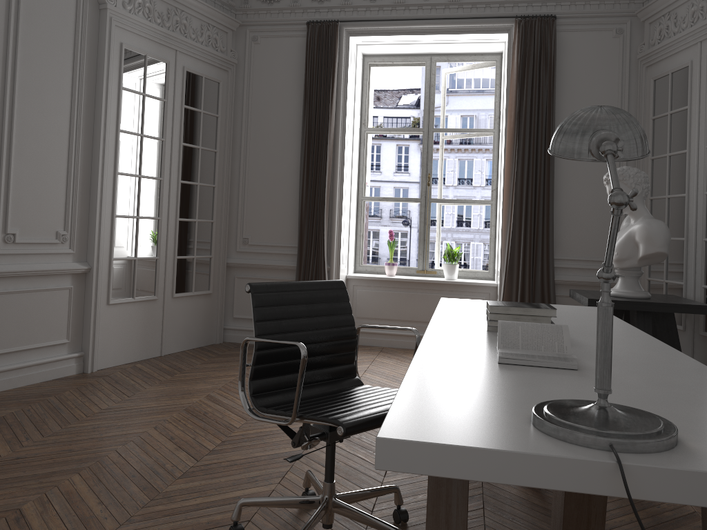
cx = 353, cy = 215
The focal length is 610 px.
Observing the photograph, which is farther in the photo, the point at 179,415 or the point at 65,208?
the point at 65,208

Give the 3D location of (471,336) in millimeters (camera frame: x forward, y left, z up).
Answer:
(2291, -442, -454)

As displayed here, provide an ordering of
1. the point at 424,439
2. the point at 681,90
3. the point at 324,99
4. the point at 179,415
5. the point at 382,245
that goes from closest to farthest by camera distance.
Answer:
1. the point at 424,439
2. the point at 179,415
3. the point at 681,90
4. the point at 324,99
5. the point at 382,245

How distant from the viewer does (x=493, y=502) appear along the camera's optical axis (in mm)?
2589

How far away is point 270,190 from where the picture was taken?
596cm

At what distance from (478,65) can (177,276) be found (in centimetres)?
379

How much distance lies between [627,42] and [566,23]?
0.55 metres

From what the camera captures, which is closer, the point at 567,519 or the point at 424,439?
the point at 424,439

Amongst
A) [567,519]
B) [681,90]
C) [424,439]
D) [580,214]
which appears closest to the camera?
[424,439]

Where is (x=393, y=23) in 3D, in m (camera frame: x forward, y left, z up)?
(5.74, -0.37, 1.81)

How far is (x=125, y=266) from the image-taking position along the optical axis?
483 cm

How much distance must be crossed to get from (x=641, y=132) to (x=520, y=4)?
461 centimetres

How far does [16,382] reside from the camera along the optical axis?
4.04m

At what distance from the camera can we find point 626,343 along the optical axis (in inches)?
89.7

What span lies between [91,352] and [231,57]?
301cm

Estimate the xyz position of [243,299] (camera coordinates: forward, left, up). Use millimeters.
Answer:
(5966, 1077, -818)

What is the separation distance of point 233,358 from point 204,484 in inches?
102

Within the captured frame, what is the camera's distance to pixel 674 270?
4.70m

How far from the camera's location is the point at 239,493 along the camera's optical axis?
8.46 ft

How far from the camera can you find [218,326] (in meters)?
5.86

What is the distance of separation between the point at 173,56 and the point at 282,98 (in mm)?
1144

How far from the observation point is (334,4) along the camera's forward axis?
588 centimetres

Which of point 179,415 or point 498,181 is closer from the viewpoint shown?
point 179,415
